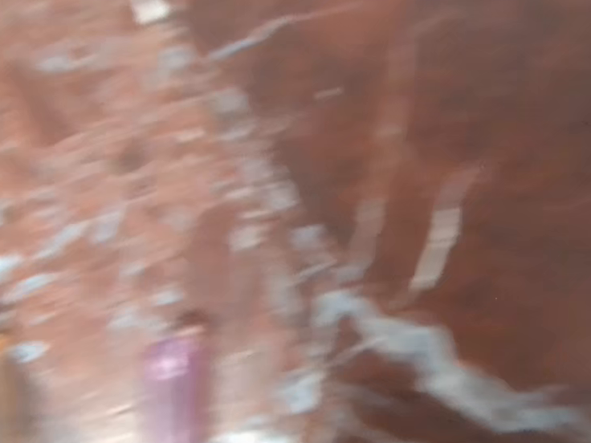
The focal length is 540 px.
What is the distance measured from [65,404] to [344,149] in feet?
0.226

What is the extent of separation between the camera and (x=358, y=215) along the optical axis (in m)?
0.093

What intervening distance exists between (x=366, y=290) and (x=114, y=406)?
52 millimetres

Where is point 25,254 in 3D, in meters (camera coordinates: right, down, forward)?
(-0.049, 0.006, 0.106)

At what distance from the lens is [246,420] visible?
101mm

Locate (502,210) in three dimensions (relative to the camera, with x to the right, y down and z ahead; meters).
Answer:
(0.035, -0.002, 0.088)

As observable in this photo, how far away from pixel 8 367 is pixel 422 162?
8.5cm

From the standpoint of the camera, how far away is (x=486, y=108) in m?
0.087

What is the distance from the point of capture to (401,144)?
0.295 feet

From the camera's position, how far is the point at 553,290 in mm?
87

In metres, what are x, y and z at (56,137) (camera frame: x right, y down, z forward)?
(-0.042, -0.014, 0.102)

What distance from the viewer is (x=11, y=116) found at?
103mm

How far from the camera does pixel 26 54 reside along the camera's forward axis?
10.2 centimetres

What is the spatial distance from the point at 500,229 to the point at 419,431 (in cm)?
3.6

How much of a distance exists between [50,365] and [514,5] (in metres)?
0.102

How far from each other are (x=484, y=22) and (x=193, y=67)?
49 millimetres

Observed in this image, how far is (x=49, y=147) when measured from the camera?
0.103 meters

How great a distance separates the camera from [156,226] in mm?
100
